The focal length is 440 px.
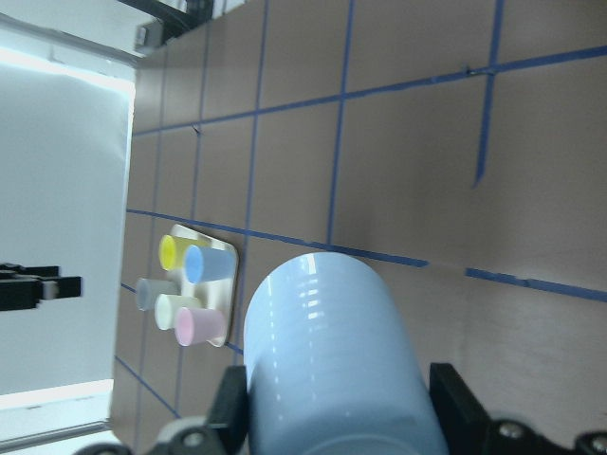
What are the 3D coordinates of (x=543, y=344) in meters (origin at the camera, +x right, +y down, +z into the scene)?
(0.246, 0.121, 0.455)

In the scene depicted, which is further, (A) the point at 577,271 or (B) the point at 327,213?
(B) the point at 327,213

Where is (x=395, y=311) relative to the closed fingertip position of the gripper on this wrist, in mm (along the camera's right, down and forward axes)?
(22, -26, 5)

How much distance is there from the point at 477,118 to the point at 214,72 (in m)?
0.680

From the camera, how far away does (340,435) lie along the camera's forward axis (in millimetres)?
111

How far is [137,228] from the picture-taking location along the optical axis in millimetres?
1335

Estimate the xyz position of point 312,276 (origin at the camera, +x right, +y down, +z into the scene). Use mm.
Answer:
(3, 18, 166)

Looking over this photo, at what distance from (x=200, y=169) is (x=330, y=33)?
46.7cm

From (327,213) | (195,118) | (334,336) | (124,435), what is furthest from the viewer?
(124,435)

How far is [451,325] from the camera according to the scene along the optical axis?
535 mm

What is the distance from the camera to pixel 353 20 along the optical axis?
689mm

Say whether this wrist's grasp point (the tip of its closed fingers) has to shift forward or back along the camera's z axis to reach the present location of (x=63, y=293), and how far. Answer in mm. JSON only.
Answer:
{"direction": "forward", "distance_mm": 284}

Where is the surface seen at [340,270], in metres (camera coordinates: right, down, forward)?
(0.014, 0.016, 0.168)

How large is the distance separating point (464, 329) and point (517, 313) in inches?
2.66

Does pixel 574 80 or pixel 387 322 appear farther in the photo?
pixel 574 80

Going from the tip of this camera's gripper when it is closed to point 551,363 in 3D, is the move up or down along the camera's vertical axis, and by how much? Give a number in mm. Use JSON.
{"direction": "down", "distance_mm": 81}

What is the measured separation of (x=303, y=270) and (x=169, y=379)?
1.069m

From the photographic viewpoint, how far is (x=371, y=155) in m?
0.645

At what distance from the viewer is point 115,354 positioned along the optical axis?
1419mm

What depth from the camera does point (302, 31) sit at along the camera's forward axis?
2.568ft

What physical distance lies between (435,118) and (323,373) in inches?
19.90

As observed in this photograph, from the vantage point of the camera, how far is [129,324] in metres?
1.338

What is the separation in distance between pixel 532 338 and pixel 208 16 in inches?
39.26

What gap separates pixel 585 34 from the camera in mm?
441

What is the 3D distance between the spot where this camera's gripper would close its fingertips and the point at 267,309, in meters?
0.038

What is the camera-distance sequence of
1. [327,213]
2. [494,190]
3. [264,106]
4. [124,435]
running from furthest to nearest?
[124,435] > [264,106] > [327,213] > [494,190]
